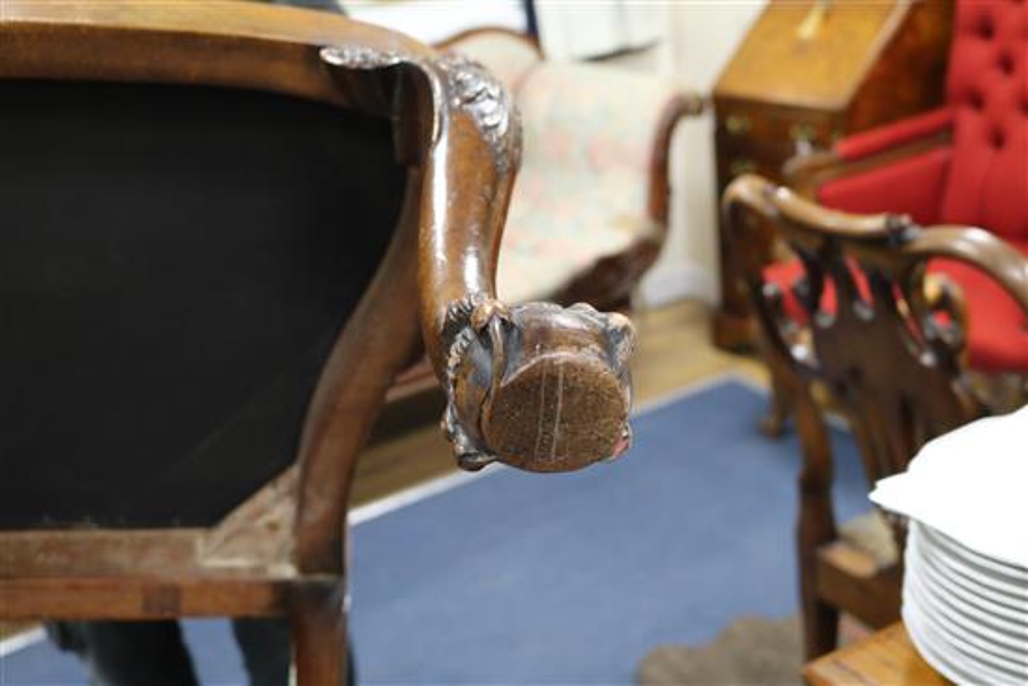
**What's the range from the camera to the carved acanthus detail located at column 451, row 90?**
About 83.5 cm

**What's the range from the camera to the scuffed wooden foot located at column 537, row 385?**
About 72.4 cm

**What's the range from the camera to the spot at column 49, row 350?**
About 92.3 cm

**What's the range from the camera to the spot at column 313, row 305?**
About 93.0 cm

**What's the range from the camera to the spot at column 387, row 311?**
About 90.2 cm

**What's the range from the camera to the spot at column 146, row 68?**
About 83.9 cm

